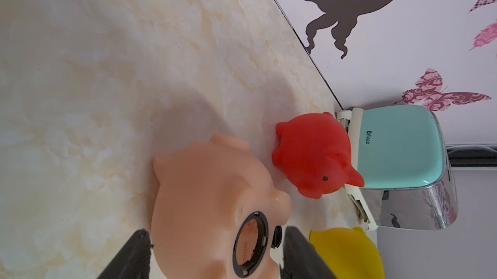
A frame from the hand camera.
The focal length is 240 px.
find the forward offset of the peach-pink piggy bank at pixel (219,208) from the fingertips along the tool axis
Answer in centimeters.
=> 5.2 cm
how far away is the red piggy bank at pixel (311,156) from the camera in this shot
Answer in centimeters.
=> 33.3 cm
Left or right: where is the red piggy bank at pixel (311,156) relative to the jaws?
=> right
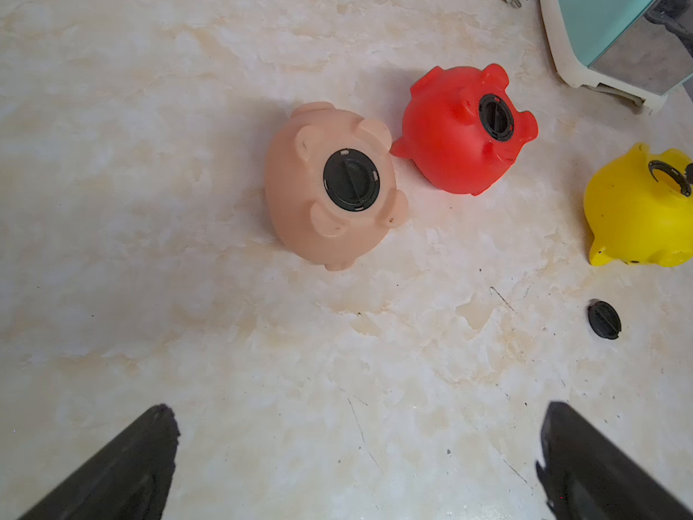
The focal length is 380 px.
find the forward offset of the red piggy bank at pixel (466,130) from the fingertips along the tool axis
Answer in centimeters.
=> 26.1 cm
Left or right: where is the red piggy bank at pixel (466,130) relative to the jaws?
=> right
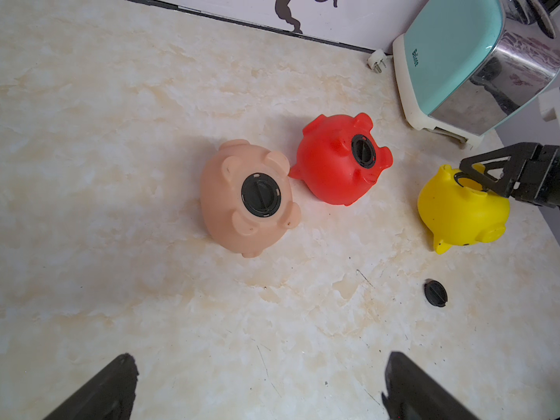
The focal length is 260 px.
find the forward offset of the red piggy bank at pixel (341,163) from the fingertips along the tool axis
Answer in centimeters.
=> 25.4 cm
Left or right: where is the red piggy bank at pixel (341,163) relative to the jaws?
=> right
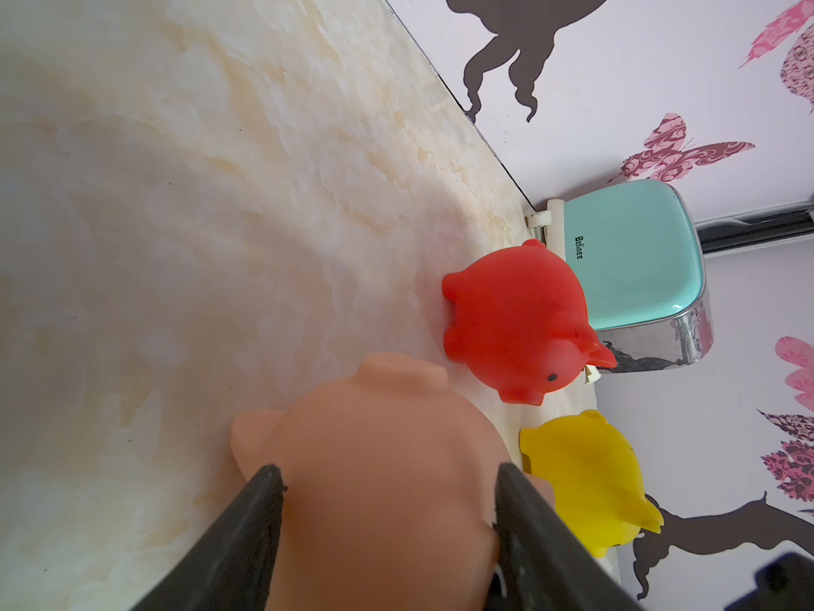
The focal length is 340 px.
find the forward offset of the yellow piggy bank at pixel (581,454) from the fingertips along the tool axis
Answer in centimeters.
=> 16.6 cm
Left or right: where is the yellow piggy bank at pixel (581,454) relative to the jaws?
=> right
